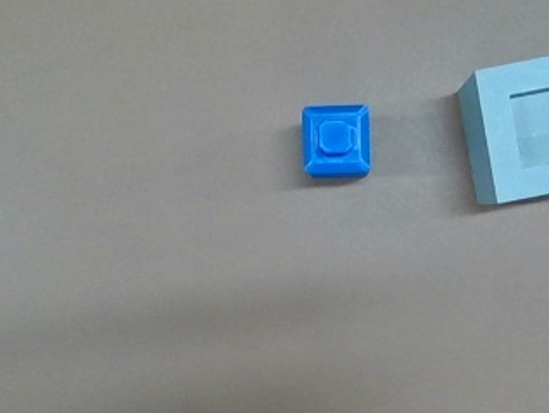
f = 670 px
(1) What's the camera's distance to pixel (503,128) in centimeters?
Solution: 44.1
(2) More than 30cm between the camera and pixel (247,301)? Answer yes or no.
Solution: Yes
(3) Depth reading at pixel (339,175) in centimeters?
Solution: 48.6
(4) What's the camera's distance to pixel (151,130) in centimeters?
Solution: 54.6
